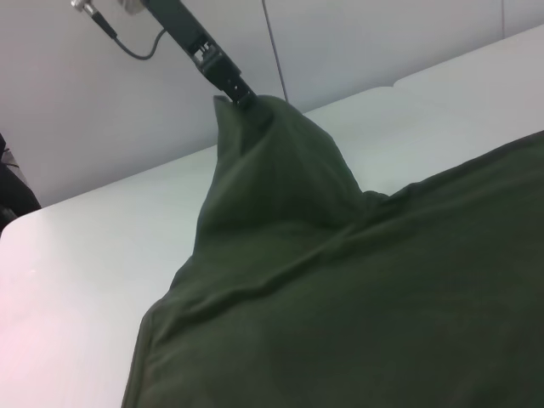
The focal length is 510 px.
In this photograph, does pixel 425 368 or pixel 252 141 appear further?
pixel 252 141

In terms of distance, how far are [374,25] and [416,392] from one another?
0.62 meters

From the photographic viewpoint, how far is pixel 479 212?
18.05 inches

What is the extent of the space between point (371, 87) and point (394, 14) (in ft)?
0.37

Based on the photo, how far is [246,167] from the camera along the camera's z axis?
504 mm

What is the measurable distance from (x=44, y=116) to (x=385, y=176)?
1.546ft

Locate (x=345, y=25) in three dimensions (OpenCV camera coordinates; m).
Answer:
(0.103, -0.271, 0.780)

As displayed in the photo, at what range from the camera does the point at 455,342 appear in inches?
13.42

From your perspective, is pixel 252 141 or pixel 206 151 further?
pixel 206 151

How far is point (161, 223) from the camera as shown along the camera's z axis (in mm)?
599

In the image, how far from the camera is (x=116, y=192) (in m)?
0.71

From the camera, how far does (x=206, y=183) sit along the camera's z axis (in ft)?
2.17

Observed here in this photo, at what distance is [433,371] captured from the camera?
327 millimetres

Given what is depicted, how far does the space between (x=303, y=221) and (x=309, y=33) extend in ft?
1.25

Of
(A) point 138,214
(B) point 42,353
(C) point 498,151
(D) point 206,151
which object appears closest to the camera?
(B) point 42,353

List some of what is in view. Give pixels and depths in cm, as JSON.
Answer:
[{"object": "pale wall", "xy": [357, 43], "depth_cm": 79.8}, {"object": "peak", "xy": [272, 162], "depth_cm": 50.3}]

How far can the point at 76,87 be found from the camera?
0.71 m

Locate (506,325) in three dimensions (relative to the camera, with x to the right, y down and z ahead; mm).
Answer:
(152, 79, 344)
